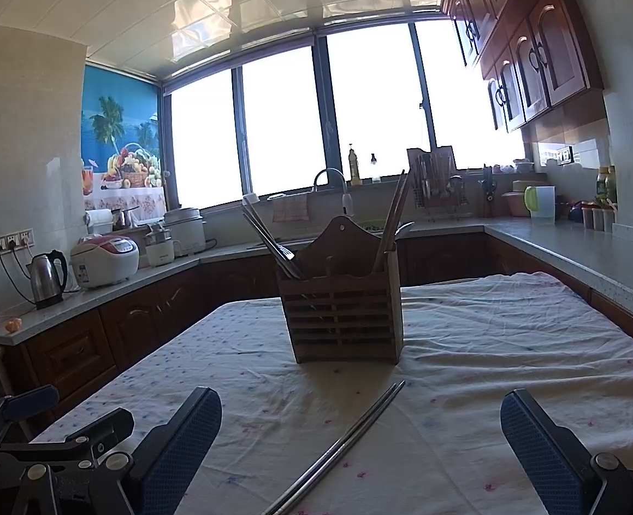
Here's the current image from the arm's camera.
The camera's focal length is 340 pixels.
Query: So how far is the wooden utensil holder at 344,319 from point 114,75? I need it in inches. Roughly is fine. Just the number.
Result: 99
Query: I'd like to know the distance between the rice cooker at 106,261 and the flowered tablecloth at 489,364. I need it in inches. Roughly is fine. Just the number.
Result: 56
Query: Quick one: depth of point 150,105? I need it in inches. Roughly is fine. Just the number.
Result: 89
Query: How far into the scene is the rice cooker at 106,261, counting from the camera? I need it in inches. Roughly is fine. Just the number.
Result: 48
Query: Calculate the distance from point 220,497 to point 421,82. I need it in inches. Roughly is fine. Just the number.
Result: 92
